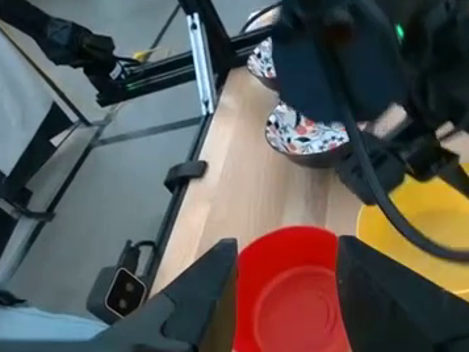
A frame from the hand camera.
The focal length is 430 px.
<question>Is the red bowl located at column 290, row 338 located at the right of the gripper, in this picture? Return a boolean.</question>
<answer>true</answer>
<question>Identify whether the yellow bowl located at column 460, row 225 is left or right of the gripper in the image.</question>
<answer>right</answer>
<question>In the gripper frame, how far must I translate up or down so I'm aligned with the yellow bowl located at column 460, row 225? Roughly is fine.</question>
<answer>down by 4 inches</answer>
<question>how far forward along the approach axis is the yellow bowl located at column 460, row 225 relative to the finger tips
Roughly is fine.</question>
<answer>~9 inches</answer>
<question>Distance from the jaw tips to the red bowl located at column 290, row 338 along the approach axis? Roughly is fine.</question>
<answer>~7 inches</answer>
